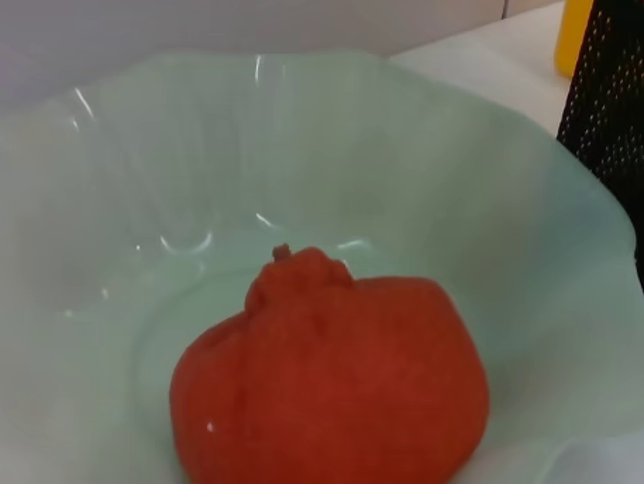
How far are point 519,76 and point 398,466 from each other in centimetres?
27.4

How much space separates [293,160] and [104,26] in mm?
95

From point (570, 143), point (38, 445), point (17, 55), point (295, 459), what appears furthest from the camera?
point (17, 55)

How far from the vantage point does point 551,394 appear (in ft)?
0.81

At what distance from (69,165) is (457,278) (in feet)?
0.46

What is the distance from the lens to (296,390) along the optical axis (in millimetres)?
204

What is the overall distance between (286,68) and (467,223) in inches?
3.52

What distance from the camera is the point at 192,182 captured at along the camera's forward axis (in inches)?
12.71

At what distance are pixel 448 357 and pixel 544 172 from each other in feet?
0.30

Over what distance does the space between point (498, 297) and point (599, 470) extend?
65 mm

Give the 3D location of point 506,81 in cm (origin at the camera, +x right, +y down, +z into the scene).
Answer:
(9.1, -7.9, 42.9)

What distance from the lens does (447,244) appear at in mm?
311

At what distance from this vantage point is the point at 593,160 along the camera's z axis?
28.4 cm

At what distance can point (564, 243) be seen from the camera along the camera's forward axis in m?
0.27

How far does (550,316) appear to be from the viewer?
27.0cm

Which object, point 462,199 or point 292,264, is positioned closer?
point 292,264

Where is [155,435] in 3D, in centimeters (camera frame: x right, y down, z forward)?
(-5.1, 6.0, 26.5)

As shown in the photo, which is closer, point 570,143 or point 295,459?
point 295,459

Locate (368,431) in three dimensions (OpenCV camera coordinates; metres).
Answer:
(0.011, 0.046, 0.205)

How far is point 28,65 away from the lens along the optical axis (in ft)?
1.12

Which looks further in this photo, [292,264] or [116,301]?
[116,301]

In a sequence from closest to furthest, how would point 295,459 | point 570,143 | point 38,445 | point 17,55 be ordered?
point 295,459
point 38,445
point 570,143
point 17,55

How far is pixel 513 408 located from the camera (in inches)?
10.14
